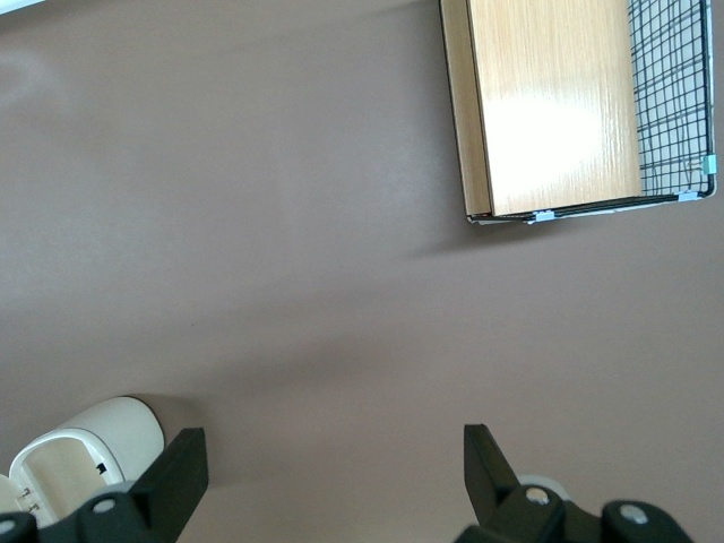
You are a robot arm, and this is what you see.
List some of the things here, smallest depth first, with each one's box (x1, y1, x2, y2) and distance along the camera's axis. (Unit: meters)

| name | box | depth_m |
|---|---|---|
| black wire basket | [469, 0, 717, 223] | 0.384 |
| light wooden board | [442, 0, 641, 216] | 0.441 |
| white cylindrical container | [0, 397, 164, 527] | 0.546 |

